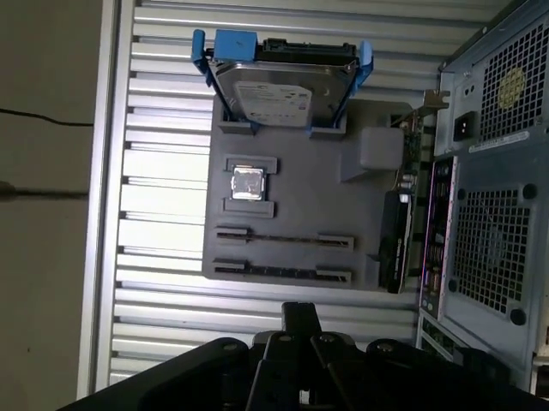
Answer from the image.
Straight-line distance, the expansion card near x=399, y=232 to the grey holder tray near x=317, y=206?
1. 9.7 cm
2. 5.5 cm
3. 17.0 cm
1
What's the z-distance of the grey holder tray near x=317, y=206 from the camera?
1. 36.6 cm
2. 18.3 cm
1
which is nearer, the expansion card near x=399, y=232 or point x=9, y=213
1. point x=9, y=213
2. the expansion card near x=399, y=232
2
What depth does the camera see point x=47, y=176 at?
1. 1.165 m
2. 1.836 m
1
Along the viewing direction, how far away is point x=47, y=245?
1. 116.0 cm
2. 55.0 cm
1
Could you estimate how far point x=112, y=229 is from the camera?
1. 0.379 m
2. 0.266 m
1
